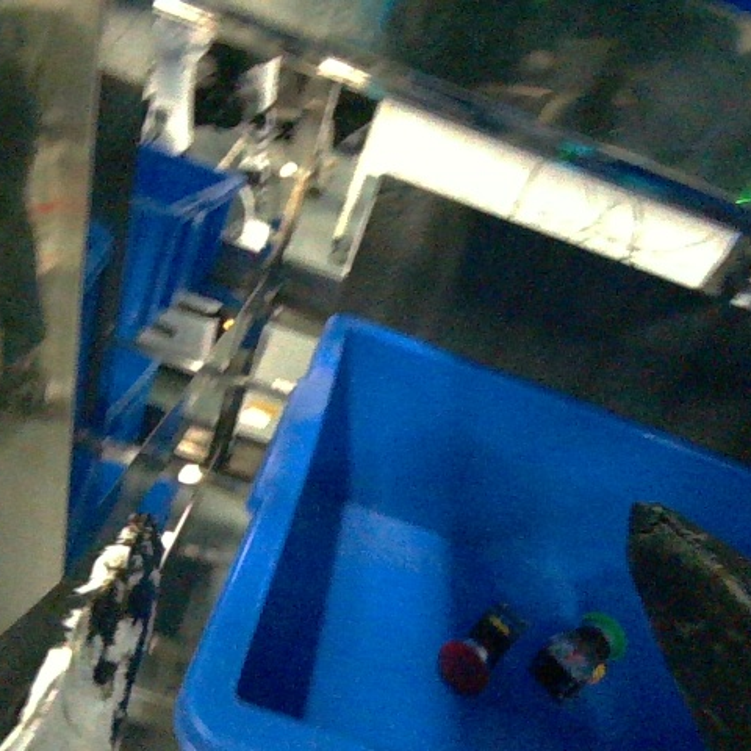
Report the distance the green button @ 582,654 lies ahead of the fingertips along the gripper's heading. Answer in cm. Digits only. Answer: 22.7
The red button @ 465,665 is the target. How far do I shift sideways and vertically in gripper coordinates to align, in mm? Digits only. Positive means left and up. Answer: -78, -321
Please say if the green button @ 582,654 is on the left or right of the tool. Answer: right
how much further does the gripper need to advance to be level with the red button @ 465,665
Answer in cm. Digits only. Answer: 20.5
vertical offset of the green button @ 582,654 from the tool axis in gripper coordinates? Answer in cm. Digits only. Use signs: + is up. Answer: -34.1
